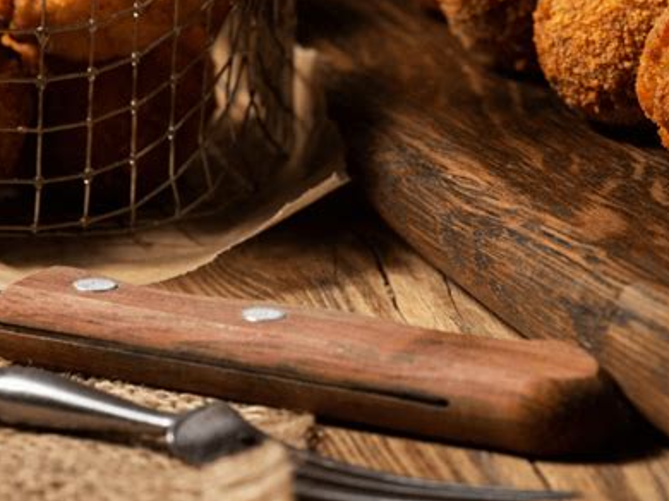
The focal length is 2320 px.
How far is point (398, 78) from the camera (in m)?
0.476
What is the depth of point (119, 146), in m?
0.443
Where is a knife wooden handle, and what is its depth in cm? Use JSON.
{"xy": [330, 366], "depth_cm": 36.4}
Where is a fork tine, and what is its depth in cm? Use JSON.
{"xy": [412, 484], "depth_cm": 34.7}
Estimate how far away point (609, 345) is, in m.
0.371
